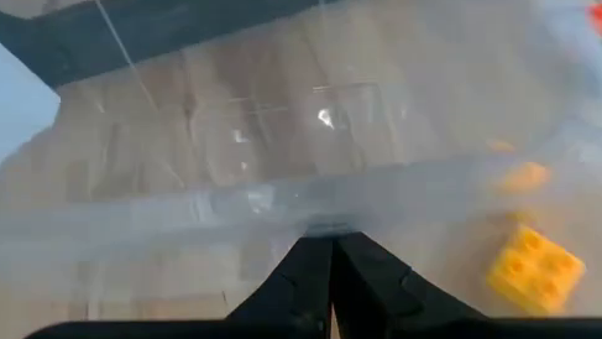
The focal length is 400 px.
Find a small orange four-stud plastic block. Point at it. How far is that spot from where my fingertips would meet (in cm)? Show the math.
Where the fingertips would meet: at (334, 235), depth ≈ 10.9 cm
Small orange four-stud plastic block: at (537, 272), depth ≈ 19.2 cm
Ahead = object depth - fingertip depth = 19.2 - 10.9 = 8.3 cm
Right of the fingertips ≈ 10.6 cm
Down from the fingertips ≈ 3.3 cm
Straight-line distance = √(ahead² + right² + down²) = √(8.3² + 10.6² + 3.3²) = 13.9 cm
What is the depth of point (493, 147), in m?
0.25
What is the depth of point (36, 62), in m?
0.34
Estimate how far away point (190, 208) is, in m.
0.25
